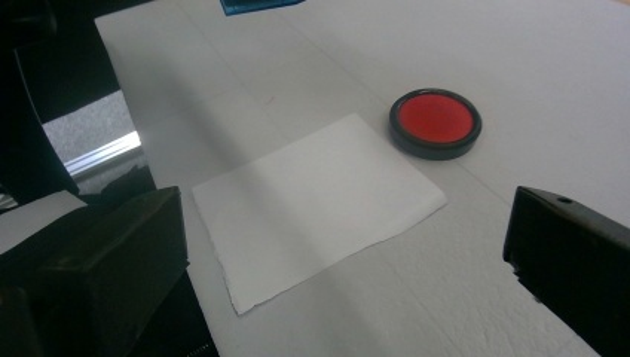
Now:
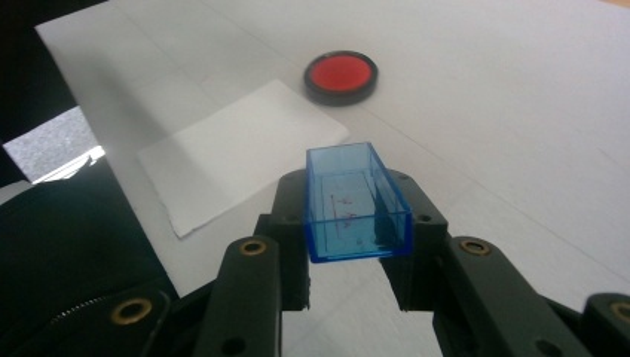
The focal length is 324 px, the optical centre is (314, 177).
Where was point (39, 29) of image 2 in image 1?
[98, 23]
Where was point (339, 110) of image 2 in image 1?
[432, 165]
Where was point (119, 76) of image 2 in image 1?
[177, 87]
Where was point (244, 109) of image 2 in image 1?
[317, 148]
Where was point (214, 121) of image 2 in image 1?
[282, 158]
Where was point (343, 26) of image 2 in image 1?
[433, 54]
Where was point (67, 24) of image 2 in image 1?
[127, 20]
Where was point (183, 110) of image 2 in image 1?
[246, 140]
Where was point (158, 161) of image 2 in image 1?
[215, 202]
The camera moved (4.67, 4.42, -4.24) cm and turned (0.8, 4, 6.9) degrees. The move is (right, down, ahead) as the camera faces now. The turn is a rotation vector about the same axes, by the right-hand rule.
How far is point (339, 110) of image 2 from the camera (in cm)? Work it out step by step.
Same point in image 1: (432, 165)
Lens distortion: small
With the camera's turn undone = (432, 165) rotated by (-0.8, -4, -6.9) degrees = (405, 157)
Disparity in x = 405 - 339 = 66 px
Pixels from centre = 405 - 314 = 91 px
Depth = (focal length · move right - pixels from centre · move ahead) / disparity = (324 · 4.67 - 91 · (-4.24)) / 66 = (1513.08 - (-385.84)) / 66 = 1898.92 / 66 = 28.8 cm
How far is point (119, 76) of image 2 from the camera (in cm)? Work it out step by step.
Same point in image 1: (177, 87)
Lens distortion: small
With the camera's turn undone = (177, 87) rotated by (-0.8, -4, -6.9) degrees = (140, 108)
Disparity in y = 108 - 76 = 32 px
Pixels from centre = 108 - 177 = -69 px
Depth = (focal length · move down - pixels from centre · move ahead) / disparity = (324 · 4.42 - (-69) · (-4.24)) / 32 = (1432.08 - 292.56) / 32 = 1139.52 / 32 = 35.6 cm
